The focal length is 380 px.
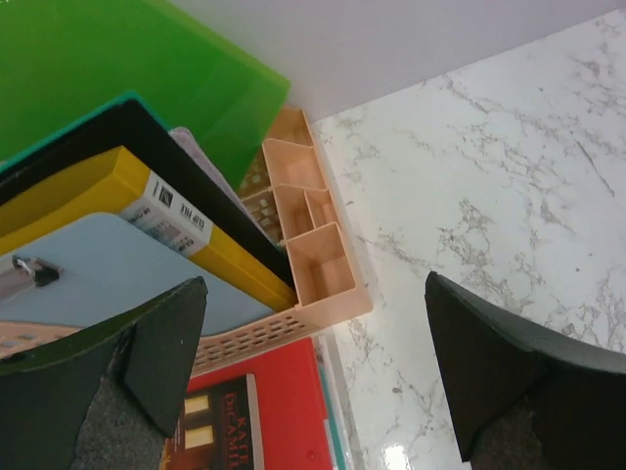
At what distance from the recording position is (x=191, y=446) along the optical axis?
427 millimetres

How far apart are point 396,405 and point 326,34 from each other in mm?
458

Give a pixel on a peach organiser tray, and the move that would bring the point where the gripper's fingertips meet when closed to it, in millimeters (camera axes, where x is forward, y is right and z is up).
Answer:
(313,264), offset (347, -5, -18)

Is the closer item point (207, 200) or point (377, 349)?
point (207, 200)

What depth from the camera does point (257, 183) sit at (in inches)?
21.01

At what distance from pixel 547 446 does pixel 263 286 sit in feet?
1.010

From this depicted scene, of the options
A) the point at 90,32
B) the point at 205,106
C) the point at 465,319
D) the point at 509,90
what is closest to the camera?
the point at 465,319

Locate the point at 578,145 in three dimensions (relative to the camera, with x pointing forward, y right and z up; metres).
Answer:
(0.471, 0.323, 0.113)

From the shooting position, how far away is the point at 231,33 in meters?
0.471

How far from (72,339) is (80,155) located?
0.668ft

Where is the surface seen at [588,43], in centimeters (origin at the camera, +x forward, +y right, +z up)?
(52.8, 37.6, 26.8)

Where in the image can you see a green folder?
(125, 85)

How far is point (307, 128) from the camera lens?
57.0cm

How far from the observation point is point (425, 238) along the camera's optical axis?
1.582 feet

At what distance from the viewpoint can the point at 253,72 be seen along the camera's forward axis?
0.468 m

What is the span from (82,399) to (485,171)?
51.0cm

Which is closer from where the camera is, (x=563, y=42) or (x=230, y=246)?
(x=230, y=246)

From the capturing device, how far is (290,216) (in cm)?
48.9

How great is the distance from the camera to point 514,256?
43.9 cm
